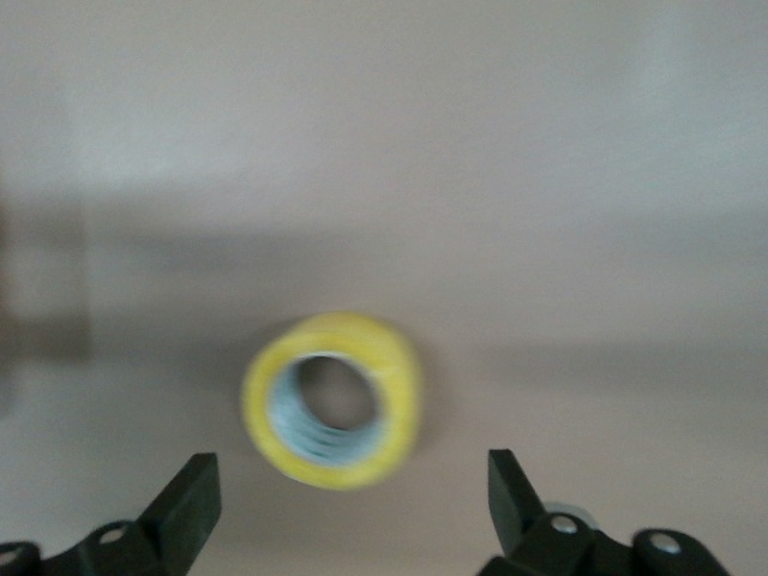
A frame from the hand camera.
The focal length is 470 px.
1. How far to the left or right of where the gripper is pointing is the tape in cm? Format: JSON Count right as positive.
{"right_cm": -2.4}
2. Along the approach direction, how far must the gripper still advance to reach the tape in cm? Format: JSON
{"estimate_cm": 11.2}
